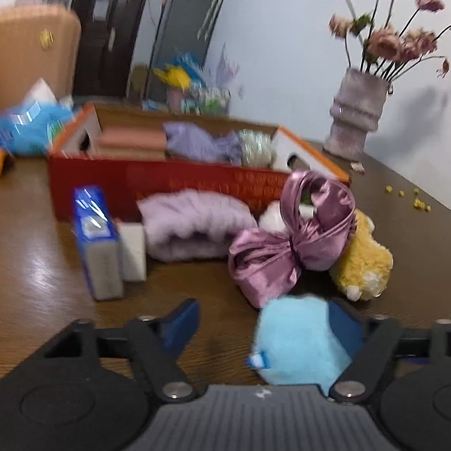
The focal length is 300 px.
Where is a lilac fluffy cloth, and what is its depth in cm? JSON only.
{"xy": [191, 224], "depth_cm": 22.6}
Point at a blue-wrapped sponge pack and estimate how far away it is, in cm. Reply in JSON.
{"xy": [96, 240], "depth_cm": 15.8}
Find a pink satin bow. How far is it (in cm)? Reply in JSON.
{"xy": [290, 240], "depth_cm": 23.2}
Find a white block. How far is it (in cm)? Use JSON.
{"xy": [132, 248], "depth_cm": 20.6}
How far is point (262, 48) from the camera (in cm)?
156.8
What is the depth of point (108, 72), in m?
3.50
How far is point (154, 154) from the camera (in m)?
0.37
